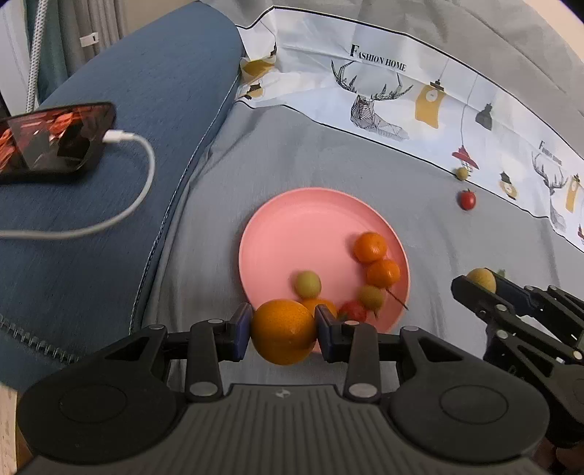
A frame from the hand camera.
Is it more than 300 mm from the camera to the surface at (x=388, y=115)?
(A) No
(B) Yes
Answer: (B) Yes
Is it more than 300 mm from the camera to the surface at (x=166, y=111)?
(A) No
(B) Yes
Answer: (A) No
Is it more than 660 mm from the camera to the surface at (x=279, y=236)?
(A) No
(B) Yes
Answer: (A) No
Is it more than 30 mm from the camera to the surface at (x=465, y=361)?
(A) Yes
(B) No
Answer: (A) Yes
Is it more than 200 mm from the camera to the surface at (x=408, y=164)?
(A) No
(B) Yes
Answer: (B) Yes
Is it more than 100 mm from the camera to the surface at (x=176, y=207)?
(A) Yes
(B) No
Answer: (A) Yes
